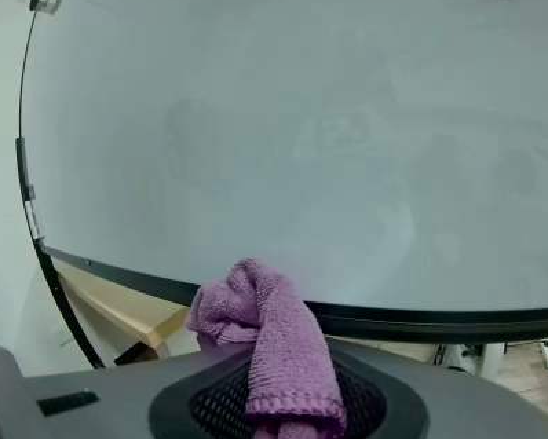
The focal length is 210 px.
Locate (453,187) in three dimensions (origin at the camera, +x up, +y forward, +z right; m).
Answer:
(0.018, 0.082, 0.089)

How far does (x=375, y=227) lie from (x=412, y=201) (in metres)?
0.023

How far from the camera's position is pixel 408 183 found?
3.56 inches

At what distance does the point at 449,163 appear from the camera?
82 millimetres

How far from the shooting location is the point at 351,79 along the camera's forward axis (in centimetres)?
8.5

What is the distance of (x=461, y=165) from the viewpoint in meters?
0.080

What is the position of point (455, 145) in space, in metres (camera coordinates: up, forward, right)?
(0.040, 0.081, 0.090)

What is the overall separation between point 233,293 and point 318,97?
0.359 feet

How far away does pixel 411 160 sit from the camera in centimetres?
8.9

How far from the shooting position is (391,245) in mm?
95

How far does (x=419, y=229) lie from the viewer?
90 millimetres

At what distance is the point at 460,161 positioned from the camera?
0.080 meters

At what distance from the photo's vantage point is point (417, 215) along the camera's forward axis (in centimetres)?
9.0

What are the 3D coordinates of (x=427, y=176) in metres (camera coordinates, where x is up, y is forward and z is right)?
(0.023, 0.087, 0.075)
